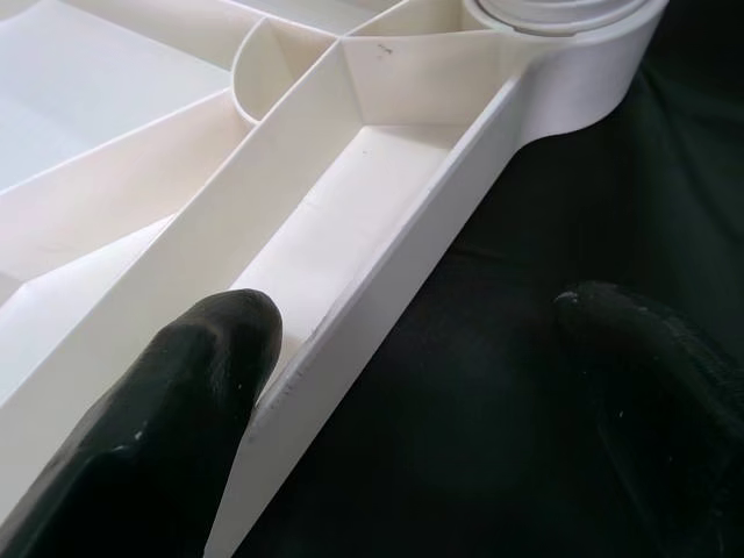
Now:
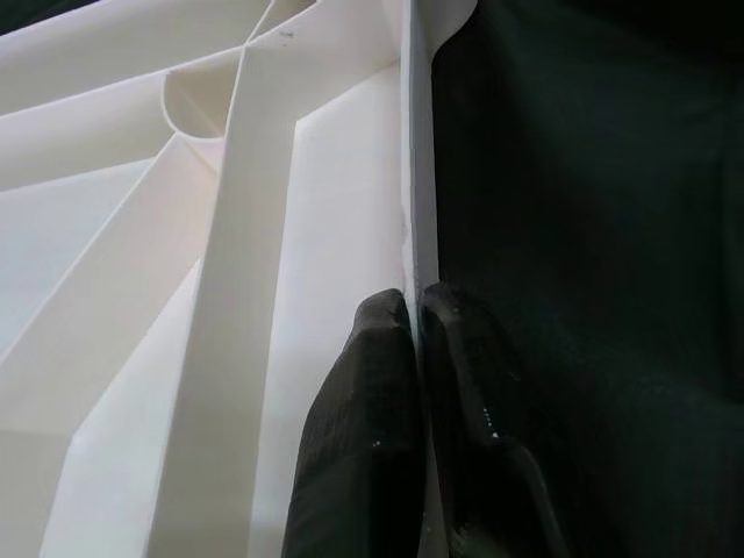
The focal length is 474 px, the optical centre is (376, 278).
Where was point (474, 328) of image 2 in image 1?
on the gripper
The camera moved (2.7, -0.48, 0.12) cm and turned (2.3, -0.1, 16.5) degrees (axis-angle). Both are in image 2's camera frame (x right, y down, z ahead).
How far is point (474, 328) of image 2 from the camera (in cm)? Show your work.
Same point in image 1: it moves with the camera, so can't triangulate
Estimated depth ≈ 7.4 cm
